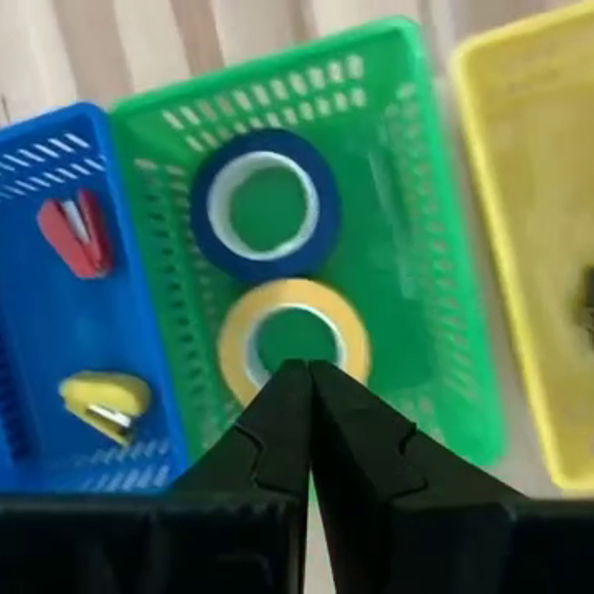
To get to the green basket at pixel (434, 248), must the yellow stapler at pixel (108, 405) move right or left in the picture?
right
When the yellow stapler at pixel (108, 405) is moved to the green basket at pixel (434, 248), is the motion up or down in the image?
up
Does the yellow stapler at pixel (108, 405) measure more than 2 cm in width? (Y/N)
Y
With the red stapler at pixel (76, 235) as the reference, is the green basket at pixel (434, 248) to its left or right in the image?
right
